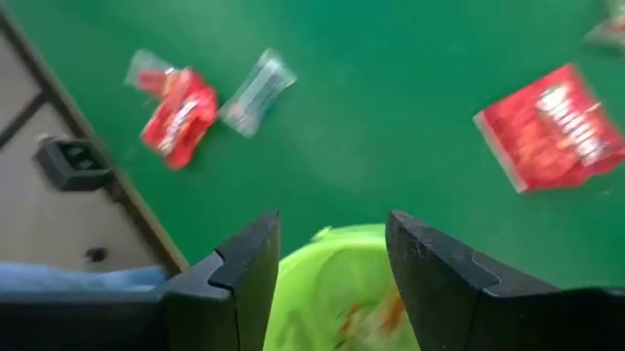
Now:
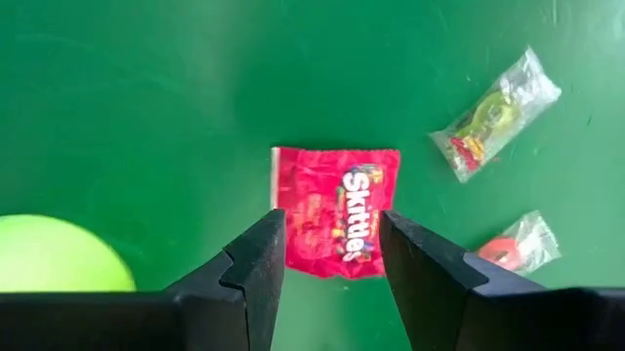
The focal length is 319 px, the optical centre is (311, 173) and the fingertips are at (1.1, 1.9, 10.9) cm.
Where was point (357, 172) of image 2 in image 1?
[545, 96]
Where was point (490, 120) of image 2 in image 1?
out of view
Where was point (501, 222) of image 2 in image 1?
out of view
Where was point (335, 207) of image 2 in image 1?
[545, 127]
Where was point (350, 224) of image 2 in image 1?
[567, 134]
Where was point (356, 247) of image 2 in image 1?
[589, 148]
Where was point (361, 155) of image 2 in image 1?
[541, 83]
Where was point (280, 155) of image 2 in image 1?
[484, 117]
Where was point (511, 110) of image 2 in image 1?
out of view
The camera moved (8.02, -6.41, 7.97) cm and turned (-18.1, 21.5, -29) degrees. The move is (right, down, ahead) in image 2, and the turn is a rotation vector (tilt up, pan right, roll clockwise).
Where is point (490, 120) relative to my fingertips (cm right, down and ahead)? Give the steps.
Match in image 1: out of view, so can't triangulate
Depth ≈ 18.6 cm
Right of the camera ≈ 10.6 cm
Down from the camera ≈ -3.1 cm
From the fingertips = (right, down, depth) - fingertips = (10.6, -3.1, 18.6) - (1.1, 1.9, 10.9) = (9.5, -5.0, 7.7) cm
Is that point where the fingertips would close? no
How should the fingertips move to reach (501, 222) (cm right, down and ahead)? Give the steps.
Match in image 1: out of view, so can't triangulate
Depth ≈ 20.7 cm
Right of the camera ≈ 12.5 cm
Down from the camera ≈ 3.3 cm
From the fingertips = (right, down, depth) - fingertips = (12.5, 3.3, 20.7) - (1.1, 1.9, 10.9) = (11.4, 1.4, 9.8) cm
Is that point where the fingertips would close? no
